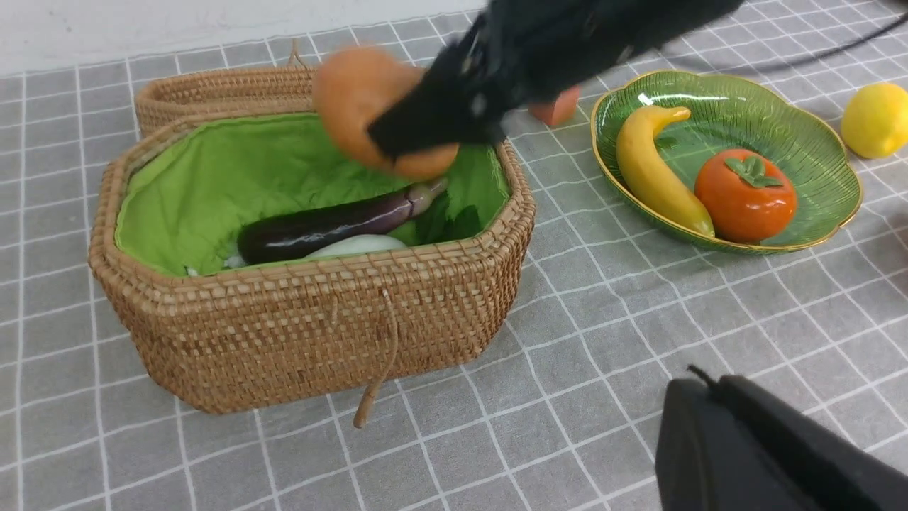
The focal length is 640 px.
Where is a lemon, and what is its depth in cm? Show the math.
Pixel: (876, 119)
Opposite edges: (874, 84), (874, 159)
Size in the image = 159 - 84 = 75 px
True size ~ 8.0 cm
Depth = focal length * true size / size in the image = 640 * 8.0 / 75 = 68.3 cm
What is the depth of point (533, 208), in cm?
43.3
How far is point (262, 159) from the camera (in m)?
0.47
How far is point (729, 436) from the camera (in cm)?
9.5
